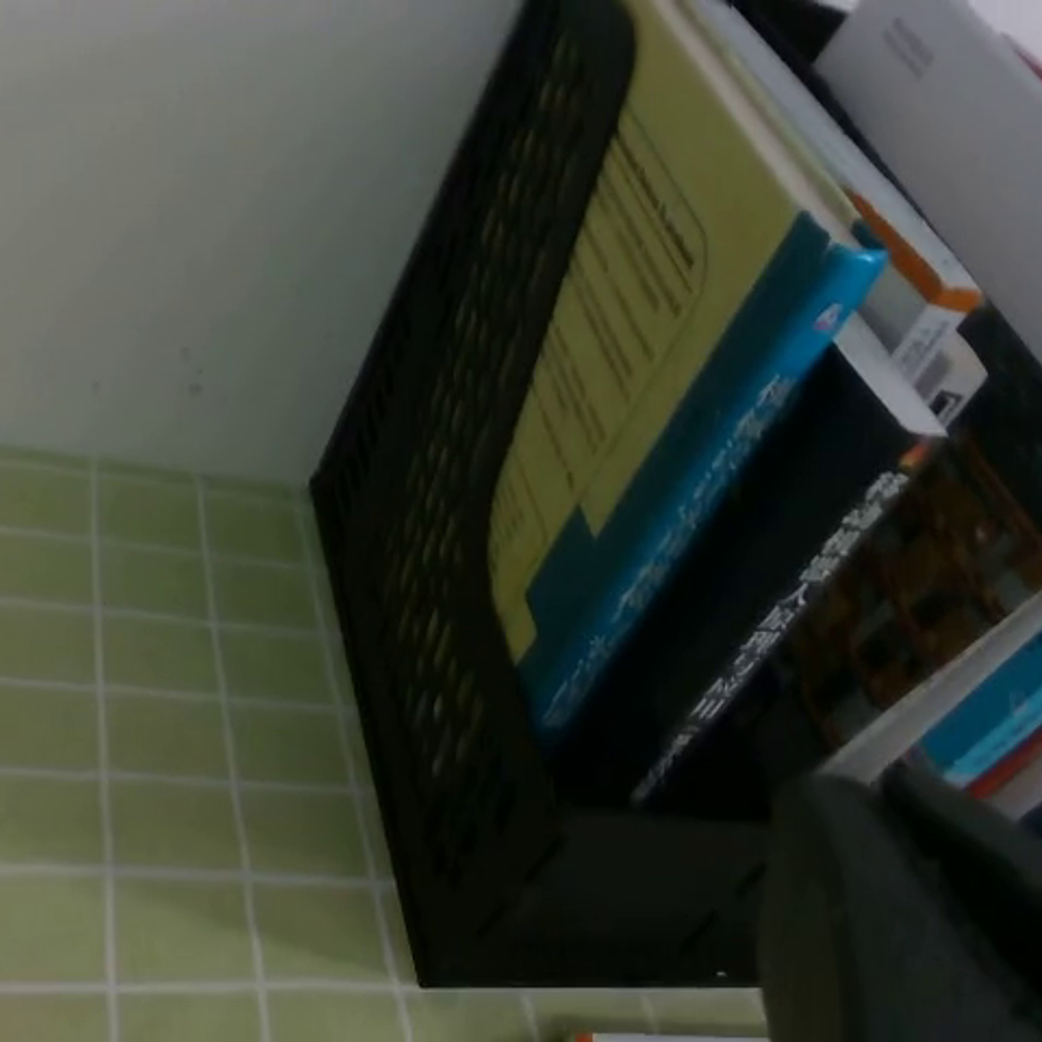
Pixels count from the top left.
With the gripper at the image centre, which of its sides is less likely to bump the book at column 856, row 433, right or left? Left.
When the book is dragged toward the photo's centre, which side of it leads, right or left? Left.
